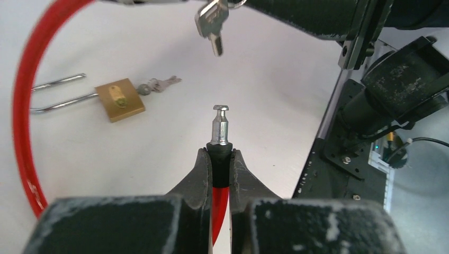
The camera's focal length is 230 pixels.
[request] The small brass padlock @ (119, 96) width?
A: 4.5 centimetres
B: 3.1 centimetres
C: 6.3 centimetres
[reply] A
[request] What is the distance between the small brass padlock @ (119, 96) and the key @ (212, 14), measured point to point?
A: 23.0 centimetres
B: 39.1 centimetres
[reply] A
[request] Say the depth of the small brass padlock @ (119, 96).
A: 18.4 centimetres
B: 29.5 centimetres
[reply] B
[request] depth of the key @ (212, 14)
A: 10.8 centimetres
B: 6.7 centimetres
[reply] A
